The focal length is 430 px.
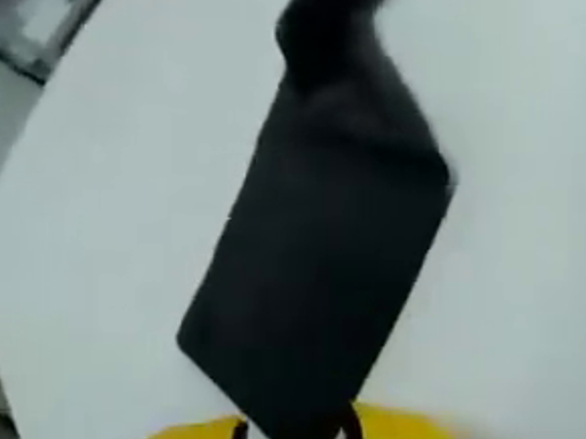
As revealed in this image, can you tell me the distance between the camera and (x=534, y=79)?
129 millimetres

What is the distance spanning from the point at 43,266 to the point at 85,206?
0.08m

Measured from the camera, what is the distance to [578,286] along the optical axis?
0.10 meters

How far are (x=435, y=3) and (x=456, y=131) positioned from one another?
7.5 cm

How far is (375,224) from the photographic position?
0.15 meters

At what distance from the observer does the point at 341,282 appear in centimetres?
14.5

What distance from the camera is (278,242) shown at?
6.59 inches

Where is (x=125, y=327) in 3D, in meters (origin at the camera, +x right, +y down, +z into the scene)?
(-0.091, 0.059, 0.217)

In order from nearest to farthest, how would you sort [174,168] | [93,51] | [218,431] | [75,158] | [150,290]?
[218,431]
[150,290]
[174,168]
[75,158]
[93,51]

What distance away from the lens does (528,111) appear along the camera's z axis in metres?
0.13

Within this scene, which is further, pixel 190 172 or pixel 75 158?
pixel 75 158

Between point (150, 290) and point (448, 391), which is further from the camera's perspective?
point (150, 290)

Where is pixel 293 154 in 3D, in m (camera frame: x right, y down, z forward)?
(0.000, -0.028, 0.182)

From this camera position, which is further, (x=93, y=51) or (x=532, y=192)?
(x=93, y=51)

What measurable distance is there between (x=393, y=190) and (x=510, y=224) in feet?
0.14

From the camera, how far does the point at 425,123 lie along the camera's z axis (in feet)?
0.50

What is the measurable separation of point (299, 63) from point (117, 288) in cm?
16.4

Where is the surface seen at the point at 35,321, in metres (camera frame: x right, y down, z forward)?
(-0.216, 0.086, 0.305)

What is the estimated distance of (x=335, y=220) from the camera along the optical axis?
156 millimetres

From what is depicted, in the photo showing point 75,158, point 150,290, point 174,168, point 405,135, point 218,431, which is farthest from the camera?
point 75,158

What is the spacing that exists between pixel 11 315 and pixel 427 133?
408 millimetres

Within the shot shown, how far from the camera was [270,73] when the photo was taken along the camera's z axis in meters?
0.23

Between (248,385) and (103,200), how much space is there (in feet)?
0.69
